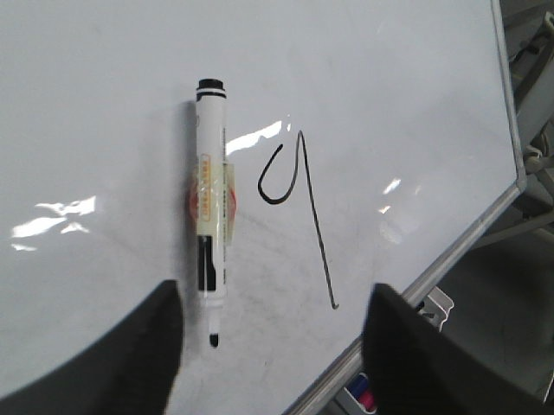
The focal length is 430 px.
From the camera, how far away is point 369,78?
1.128 feet

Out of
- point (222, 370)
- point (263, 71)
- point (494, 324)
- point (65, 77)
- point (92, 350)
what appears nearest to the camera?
point (92, 350)

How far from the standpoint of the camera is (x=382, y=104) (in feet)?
1.171

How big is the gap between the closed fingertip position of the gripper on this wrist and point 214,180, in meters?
0.115

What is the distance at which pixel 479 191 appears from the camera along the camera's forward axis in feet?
1.625

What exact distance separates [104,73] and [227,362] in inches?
6.69

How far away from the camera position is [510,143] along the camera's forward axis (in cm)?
56.6

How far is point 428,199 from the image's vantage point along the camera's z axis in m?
0.412

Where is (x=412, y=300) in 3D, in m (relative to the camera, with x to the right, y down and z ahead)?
(0.120, 0.099, 0.383)

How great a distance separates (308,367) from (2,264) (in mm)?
201

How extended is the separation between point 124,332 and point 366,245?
0.278m

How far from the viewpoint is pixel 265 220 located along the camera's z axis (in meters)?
0.269

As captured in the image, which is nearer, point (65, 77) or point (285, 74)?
point (65, 77)

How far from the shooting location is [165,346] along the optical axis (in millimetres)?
95

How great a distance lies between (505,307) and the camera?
64.92 inches

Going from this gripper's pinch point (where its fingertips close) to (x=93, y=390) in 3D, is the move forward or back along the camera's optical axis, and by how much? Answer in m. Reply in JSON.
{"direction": "back", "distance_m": 0.051}

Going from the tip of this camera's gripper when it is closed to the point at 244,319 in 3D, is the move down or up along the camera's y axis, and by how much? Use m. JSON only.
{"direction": "down", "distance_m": 0.045}

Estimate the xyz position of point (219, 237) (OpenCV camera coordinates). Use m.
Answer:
(-0.030, 0.024, 0.218)

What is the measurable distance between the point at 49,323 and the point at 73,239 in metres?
0.037

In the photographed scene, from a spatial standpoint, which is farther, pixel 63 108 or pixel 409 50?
pixel 409 50

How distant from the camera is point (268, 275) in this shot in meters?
0.270

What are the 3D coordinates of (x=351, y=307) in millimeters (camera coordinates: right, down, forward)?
(56, 90, 328)

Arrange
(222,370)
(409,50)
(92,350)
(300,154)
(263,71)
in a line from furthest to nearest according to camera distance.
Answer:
(409,50)
(300,154)
(263,71)
(222,370)
(92,350)

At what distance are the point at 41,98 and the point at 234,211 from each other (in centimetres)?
11.0

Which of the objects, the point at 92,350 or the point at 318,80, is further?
the point at 318,80

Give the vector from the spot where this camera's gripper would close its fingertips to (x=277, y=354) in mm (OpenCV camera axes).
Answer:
(0, 72, 158)

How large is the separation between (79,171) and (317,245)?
0.167 m
